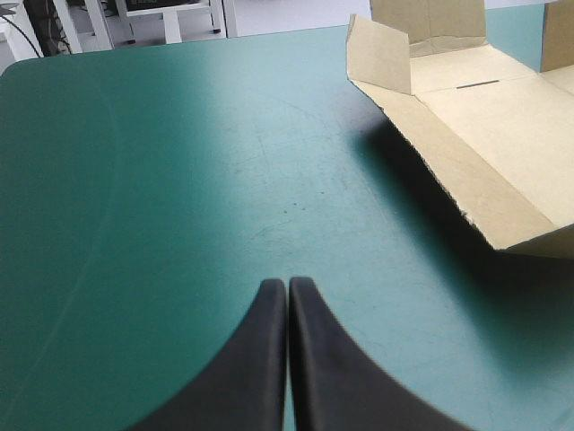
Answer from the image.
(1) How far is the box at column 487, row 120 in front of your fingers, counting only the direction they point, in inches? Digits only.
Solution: 14.5
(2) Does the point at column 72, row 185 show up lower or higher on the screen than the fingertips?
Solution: higher
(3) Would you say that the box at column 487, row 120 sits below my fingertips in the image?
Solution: no
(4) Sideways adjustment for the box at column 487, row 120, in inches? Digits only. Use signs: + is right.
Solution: 8.6
